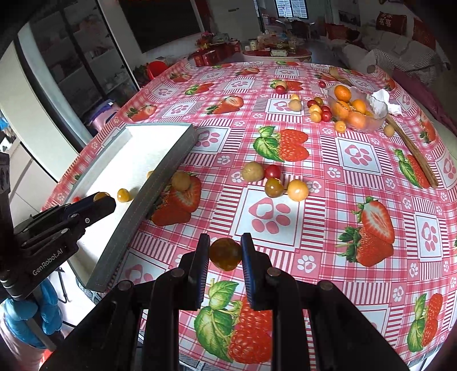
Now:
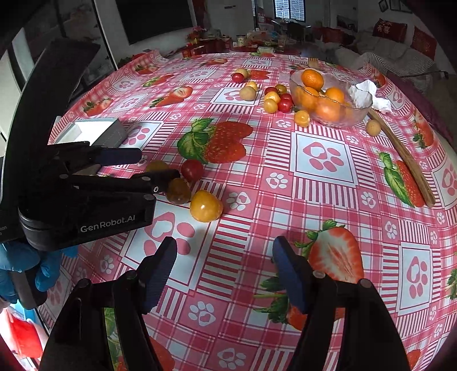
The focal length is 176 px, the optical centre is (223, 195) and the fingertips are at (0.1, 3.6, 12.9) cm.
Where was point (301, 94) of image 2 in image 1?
[339, 109]
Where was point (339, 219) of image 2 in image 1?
[374, 196]
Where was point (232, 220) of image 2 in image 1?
[313, 199]
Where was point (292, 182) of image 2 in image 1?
[343, 173]
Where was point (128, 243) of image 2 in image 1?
[236, 224]
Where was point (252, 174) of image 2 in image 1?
[317, 169]
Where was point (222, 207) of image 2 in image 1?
[308, 190]
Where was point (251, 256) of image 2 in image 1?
[329, 221]
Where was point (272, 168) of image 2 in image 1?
[328, 164]
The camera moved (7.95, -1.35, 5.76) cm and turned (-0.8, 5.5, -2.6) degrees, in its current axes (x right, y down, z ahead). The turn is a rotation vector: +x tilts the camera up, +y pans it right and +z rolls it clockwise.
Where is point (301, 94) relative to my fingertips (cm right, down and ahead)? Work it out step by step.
Match in image 1: (339, 109)
Lens distortion: too large to triangulate
Depth ≈ 17.5 cm
Right of the camera ≈ 9.5 cm
Down from the camera ≈ -12.4 cm
From the fingertips = (right, down, depth) - fingertips = (9.5, -12.4, 17.5) - (0.1, 3.6, 12.9) = (9.4, -16.0, 4.6) cm
Would the fingertips close on that exact spot? no
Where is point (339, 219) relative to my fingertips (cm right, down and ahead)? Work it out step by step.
Match in image 1: (374, 196)
Lens distortion: too large to triangulate
Depth ≈ 12.5 cm
Right of the camera ≈ 9.8 cm
Down from the camera ≈ 2.1 cm
From the fingertips = (right, down, depth) - fingertips = (9.8, 2.1, 12.5) - (0.1, 3.6, 12.9) = (9.7, -1.5, -0.4) cm
Would the fingertips close on that exact spot? no
